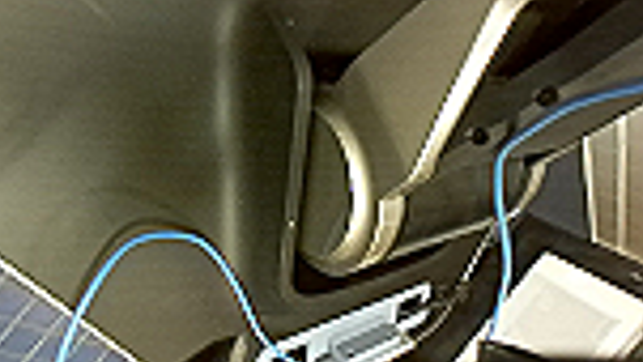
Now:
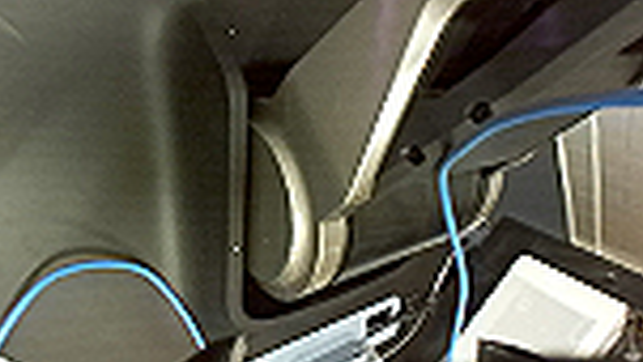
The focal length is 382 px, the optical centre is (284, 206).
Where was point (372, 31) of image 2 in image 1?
[444, 18]
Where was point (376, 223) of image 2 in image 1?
[428, 202]
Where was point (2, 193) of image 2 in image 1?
[88, 164]
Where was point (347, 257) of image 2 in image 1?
[399, 236]
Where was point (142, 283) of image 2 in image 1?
[199, 253]
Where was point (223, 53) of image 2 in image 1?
[289, 39]
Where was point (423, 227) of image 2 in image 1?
[471, 210]
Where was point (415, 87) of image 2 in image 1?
[483, 73]
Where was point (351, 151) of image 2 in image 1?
[419, 128]
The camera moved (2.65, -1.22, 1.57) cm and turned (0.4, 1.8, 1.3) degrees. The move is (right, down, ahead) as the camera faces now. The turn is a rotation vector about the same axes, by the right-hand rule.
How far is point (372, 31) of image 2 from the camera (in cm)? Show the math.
In image 1: (444, 18)
Lens distortion: small
Without the rotation = (444, 18) rotated by (-0.4, -1.8, -1.3) degrees = (425, 20)
Disparity in x = 425 - 372 = 53 px
Pixels from centre = 425 - 284 = 141 px
Depth = (focal length * move right - pixels from centre * move ahead) / disparity = (382 * 2.65 - 141 * 1.57) / 53 = (1012.3 - 221.37) / 53 = 790.93 / 53 = 14.9 cm
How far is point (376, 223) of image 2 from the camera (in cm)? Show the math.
In image 1: (428, 202)
Lens distortion: small
Without the rotation = (428, 202) rotated by (-0.4, -1.8, -1.3) degrees = (414, 202)
Disparity in x = 414 - 376 = 38 px
Pixels from centre = 414 - 284 = 130 px
Depth = (focal length * move right - pixels from centre * move ahead) / disparity = (382 * 2.65 - 130 * 1.57) / 38 = (1012.3 - 204.1) / 38 = 808.2 / 38 = 21.3 cm
